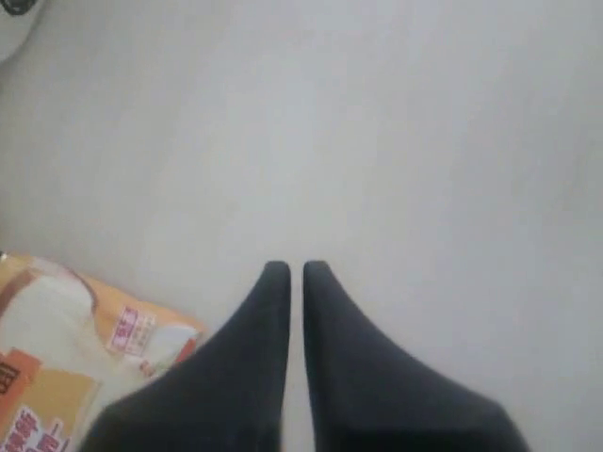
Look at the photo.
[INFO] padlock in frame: no
